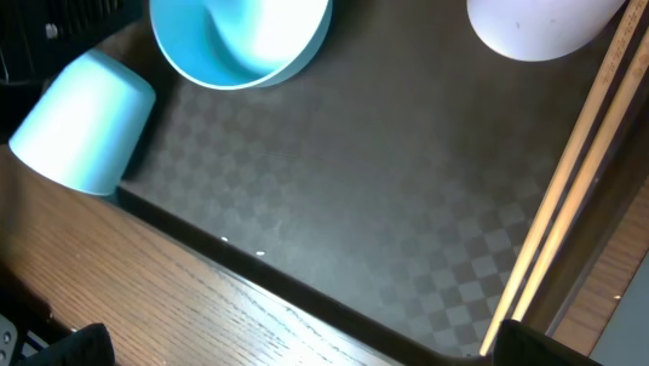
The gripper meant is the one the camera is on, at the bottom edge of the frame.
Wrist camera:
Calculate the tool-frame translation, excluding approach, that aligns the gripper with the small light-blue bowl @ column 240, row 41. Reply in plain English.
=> The gripper should go 1.6 in to the left and 2.6 in up.
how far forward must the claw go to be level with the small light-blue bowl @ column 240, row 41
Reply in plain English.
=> It's 9.1 in.
